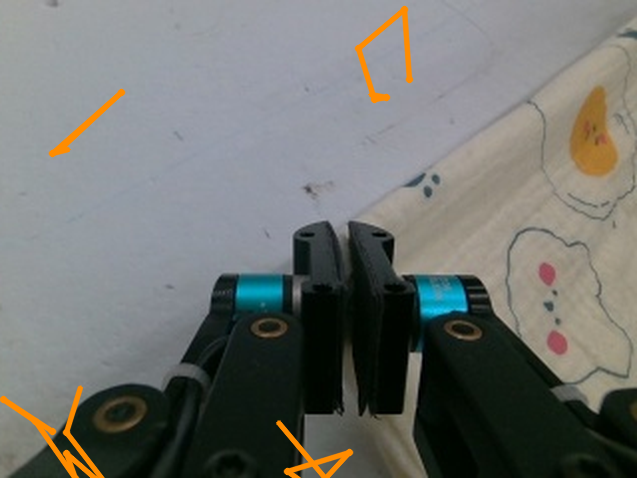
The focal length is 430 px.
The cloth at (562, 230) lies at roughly 0.191 metres from the camera.
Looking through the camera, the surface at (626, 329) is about 0.174 metres away.
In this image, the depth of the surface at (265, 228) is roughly 0.159 metres.
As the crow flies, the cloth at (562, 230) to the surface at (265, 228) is 0.129 metres.
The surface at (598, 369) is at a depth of 0.160 metres.
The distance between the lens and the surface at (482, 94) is 0.226 metres.
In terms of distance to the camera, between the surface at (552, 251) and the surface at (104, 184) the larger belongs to the surface at (552, 251).
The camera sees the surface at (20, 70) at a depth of 0.173 metres.
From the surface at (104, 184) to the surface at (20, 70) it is 0.071 metres.
